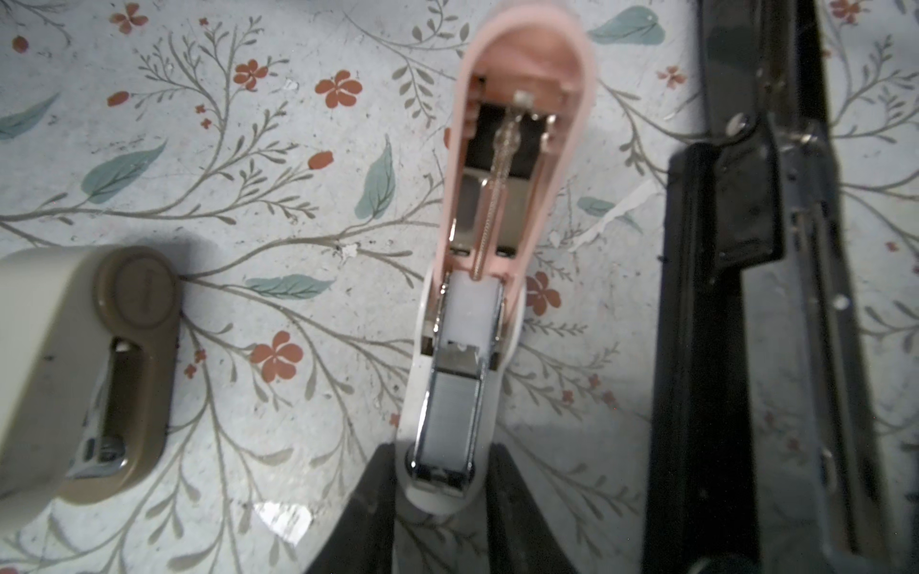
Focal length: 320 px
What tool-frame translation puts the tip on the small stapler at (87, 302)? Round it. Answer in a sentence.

Travel 9 centimetres to the left, 5 centimetres up and 1 centimetre forward.

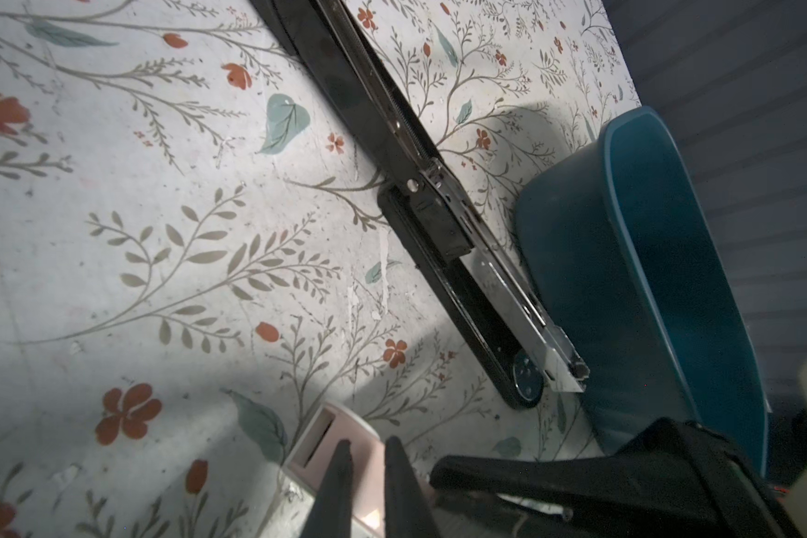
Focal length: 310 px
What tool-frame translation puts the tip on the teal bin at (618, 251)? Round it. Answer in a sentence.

Travel 14 centimetres to the right, 2 centimetres up and 10 centimetres forward.

